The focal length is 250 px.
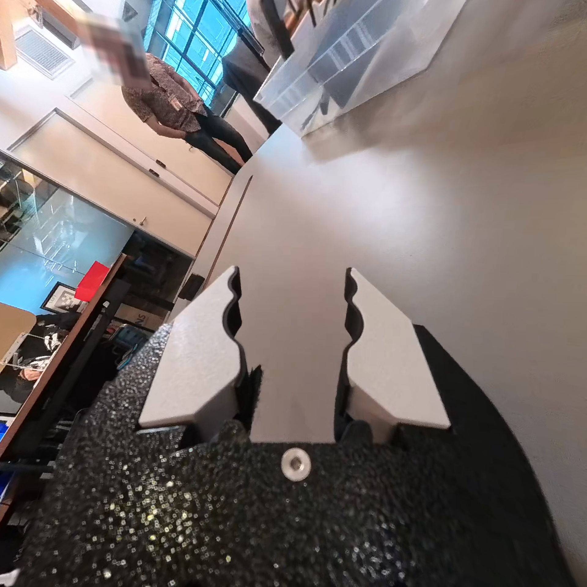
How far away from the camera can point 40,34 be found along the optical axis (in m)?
3.307

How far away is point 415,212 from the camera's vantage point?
18.4 cm

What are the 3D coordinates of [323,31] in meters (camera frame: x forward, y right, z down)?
(0.278, 0.034, -0.295)

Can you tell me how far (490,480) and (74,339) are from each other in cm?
169.1

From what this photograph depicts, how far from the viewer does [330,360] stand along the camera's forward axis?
0.582 feet

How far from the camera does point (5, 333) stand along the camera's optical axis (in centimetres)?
113.3

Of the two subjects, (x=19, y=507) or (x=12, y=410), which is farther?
(x=12, y=410)

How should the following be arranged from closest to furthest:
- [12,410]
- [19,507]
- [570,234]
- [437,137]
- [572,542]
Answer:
[572,542], [570,234], [437,137], [19,507], [12,410]

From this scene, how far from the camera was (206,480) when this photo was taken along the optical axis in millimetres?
47

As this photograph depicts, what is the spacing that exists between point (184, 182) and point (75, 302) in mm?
3013

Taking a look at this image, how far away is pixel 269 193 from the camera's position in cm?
46.3

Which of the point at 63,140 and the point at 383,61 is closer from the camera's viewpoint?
the point at 383,61

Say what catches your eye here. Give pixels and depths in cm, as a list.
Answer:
- grey worktop (413, 206): 18.8 cm

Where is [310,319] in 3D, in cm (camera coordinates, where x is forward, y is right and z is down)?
(21.4, 1.5, 2.2)

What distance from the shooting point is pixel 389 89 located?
30.4cm

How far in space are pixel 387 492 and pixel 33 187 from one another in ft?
14.974

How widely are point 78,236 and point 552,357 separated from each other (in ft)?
14.215

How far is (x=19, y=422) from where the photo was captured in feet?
3.542
